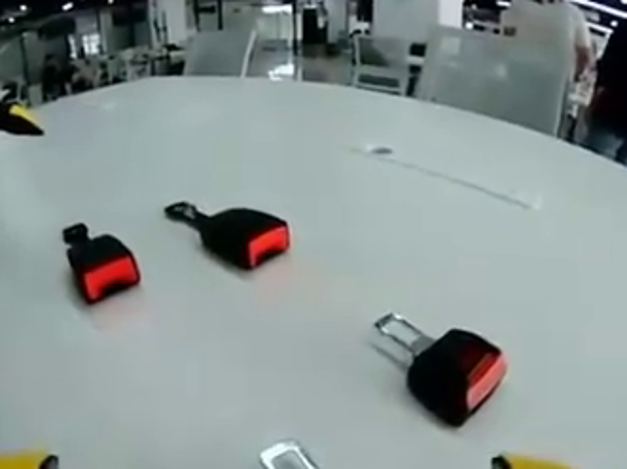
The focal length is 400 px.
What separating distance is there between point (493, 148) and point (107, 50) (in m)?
7.144

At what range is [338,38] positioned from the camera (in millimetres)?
6190

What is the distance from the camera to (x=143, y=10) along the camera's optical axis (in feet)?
19.492

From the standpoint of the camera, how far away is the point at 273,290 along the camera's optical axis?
0.301m

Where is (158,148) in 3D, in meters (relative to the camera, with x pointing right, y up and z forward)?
(-0.258, 0.152, 0.632)

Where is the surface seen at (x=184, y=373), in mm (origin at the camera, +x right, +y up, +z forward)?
(-77, -84, 221)

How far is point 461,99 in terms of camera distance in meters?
1.075

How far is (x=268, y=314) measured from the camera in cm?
27.4

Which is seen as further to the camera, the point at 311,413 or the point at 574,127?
the point at 574,127

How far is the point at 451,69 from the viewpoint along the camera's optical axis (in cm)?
108.6

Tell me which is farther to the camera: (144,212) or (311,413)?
(144,212)

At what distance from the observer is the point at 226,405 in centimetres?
20.3

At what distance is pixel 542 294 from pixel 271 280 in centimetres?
24.0

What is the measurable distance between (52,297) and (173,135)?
501 mm

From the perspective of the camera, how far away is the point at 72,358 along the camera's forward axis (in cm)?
22.2

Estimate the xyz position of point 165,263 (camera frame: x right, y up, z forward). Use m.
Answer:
(-0.126, -0.024, 0.325)

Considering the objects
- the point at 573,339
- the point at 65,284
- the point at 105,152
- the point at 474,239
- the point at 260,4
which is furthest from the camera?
the point at 260,4

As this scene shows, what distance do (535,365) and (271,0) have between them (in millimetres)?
7352

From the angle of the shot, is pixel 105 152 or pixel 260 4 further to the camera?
pixel 260 4

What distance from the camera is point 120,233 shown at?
1.223 ft

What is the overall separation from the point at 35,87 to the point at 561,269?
7.438 m

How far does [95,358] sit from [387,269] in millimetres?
236

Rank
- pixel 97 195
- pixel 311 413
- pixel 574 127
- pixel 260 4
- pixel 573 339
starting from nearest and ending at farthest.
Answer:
pixel 311 413, pixel 573 339, pixel 97 195, pixel 574 127, pixel 260 4
